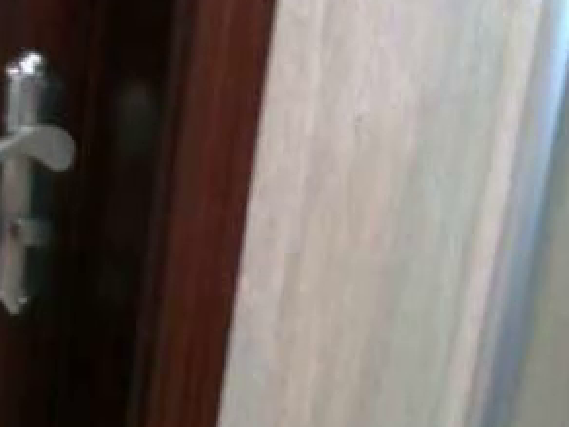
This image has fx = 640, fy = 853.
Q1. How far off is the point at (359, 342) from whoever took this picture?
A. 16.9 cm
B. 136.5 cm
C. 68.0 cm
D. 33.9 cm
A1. C

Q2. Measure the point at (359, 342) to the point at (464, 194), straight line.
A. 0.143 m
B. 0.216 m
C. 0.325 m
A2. B

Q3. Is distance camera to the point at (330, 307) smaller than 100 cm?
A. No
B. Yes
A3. B

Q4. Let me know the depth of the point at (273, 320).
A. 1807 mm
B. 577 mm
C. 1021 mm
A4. B

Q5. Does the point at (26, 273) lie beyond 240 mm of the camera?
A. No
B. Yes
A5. B

